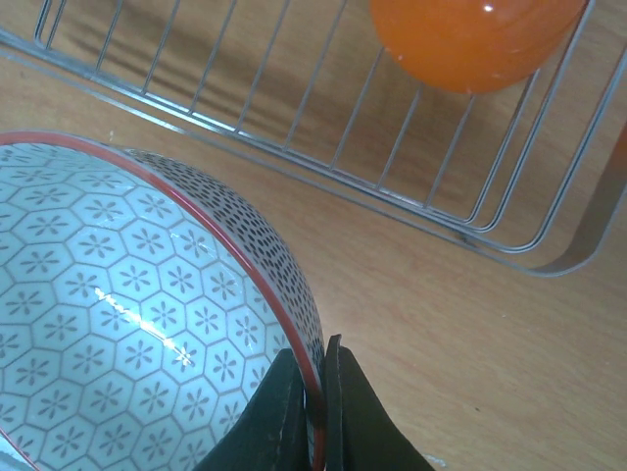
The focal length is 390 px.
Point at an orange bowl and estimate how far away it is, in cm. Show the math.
Location: (462, 46)
Endpoints: (385, 46), (557, 46)
Span in the image = 557 - 385 = 172 px
Real span ≈ 8.8 cm
Depth = focal length · real span / span in the image = 390 · 8.8 / 172 = 20.0 cm
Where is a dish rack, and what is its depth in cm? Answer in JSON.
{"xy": [179, 115], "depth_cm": 24.9}
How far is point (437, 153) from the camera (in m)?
0.25
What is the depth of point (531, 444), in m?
0.26
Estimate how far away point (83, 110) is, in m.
0.25
